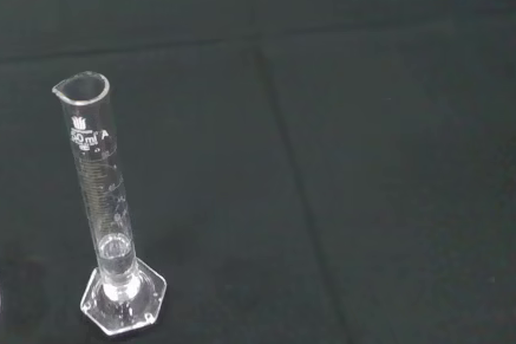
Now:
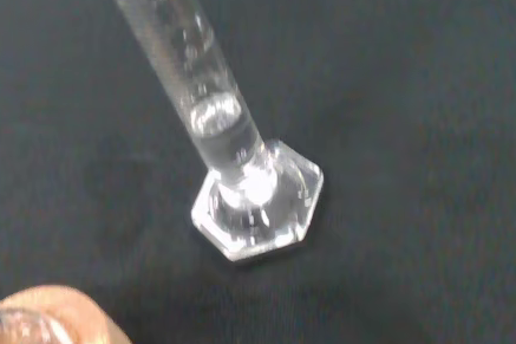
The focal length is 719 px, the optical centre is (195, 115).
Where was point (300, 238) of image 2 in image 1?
[152, 322]
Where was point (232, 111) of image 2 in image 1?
[127, 246]
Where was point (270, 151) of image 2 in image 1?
[137, 267]
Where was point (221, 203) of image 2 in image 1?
[102, 297]
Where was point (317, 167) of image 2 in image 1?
[162, 277]
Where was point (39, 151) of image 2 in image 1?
out of view
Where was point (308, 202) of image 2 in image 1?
[157, 300]
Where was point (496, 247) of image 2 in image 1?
[260, 333]
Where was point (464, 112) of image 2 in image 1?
[247, 250]
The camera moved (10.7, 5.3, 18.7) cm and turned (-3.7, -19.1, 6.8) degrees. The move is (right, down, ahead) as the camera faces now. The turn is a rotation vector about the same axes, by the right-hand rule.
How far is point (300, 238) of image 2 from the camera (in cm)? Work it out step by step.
Match in image 1: (152, 322)
Lens distortion: small
Without the rotation = (152, 322) rotated by (3.7, 19.1, -6.8) degrees = (418, 269)
Shift in x = 418 - 300 = 118 px
Pixels from centre = 418 - 195 = 223 px
Depth = (focal length * move right - pixels from centre * move ahead) / shift = (719 * 10.7 - 223 * 18.7) / 118 = (7693.3 - 4170.1) / 118 = 3523.2 / 118 = 29.9 cm
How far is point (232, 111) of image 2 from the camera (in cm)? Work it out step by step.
Match in image 1: (127, 246)
Lens distortion: small
Without the rotation = (127, 246) rotated by (3.7, 19.1, -6.8) degrees = (383, 194)
Shift in x = 383 - 232 = 151 px
Pixels from centre = 383 - 195 = 188 px
Depth = (focal length * move right - pixels from centre * move ahead) / shift = (719 * 10.7 - 188 * 18.7) / 151 = (7693.3 - 3515.6) / 151 = 4177.7 / 151 = 27.7 cm
